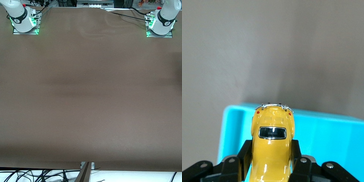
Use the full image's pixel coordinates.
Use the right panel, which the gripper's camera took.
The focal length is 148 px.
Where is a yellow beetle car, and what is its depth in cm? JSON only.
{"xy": [272, 146], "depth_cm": 13.8}
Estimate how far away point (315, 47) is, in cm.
35.5
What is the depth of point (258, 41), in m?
0.34
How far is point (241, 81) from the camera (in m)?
0.34
